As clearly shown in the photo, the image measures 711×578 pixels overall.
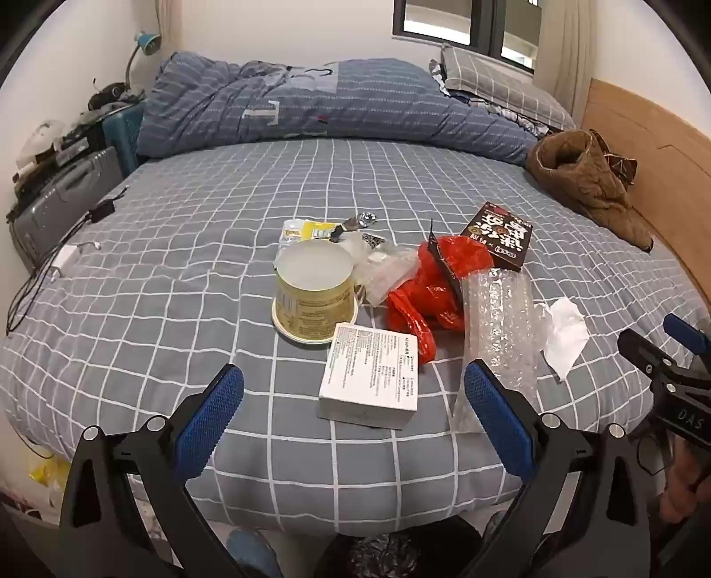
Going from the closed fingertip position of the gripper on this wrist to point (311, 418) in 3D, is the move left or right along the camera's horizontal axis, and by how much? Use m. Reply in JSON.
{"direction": "left", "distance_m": 0.032}

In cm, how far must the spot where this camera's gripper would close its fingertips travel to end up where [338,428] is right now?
9.6

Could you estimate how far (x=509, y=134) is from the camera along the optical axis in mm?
757

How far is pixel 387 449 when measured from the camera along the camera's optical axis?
0.186 metres

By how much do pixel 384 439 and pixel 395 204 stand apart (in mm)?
391

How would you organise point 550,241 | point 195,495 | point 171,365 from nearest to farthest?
point 195,495 < point 171,365 < point 550,241

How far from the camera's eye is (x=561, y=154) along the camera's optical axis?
1.845 feet

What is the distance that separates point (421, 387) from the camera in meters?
0.224

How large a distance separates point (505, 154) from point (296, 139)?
0.754 m

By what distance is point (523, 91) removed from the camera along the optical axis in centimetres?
71.5

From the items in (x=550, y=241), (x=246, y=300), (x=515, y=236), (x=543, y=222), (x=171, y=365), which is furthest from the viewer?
(x=543, y=222)

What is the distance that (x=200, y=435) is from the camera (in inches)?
2.58

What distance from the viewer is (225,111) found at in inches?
26.98

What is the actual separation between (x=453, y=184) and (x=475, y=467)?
0.595 metres

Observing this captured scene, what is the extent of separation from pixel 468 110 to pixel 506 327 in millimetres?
903

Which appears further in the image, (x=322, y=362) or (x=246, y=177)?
(x=246, y=177)

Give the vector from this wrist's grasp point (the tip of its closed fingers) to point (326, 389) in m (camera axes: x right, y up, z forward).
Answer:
(-0.018, -0.031, 0.048)

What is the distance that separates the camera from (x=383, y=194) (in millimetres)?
498

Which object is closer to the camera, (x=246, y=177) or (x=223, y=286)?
(x=223, y=286)

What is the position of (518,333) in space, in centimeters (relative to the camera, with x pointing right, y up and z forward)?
(13.4, -3.3, 19.2)

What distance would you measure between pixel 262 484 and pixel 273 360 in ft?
0.360

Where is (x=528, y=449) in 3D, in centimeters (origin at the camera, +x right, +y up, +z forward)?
(4.9, -4.4, 5.6)

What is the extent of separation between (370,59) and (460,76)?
334mm

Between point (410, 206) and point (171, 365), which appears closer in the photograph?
point (171, 365)

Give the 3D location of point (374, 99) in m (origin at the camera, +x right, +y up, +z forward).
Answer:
(0.069, 0.604, 0.701)

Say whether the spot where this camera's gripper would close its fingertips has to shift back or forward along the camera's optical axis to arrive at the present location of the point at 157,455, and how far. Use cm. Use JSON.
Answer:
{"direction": "back", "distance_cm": 8.3}

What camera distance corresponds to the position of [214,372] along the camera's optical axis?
0.215 meters
